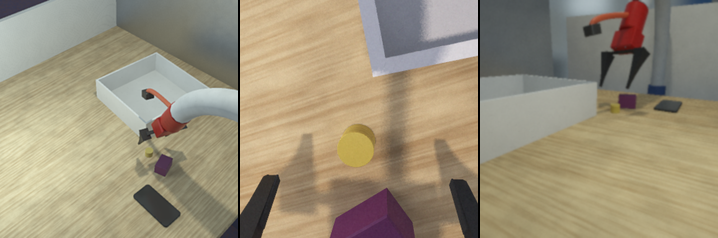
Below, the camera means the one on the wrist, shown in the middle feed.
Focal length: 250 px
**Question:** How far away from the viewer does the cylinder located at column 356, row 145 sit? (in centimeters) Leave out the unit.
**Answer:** 18.4

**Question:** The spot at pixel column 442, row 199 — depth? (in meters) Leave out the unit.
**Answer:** 0.213

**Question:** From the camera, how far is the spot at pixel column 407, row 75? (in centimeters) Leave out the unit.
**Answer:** 19.2

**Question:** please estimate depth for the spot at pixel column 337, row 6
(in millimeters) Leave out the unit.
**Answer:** 185

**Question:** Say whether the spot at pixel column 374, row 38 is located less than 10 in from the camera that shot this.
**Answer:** Yes

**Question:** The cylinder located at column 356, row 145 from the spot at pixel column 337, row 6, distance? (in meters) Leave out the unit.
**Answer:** 0.104

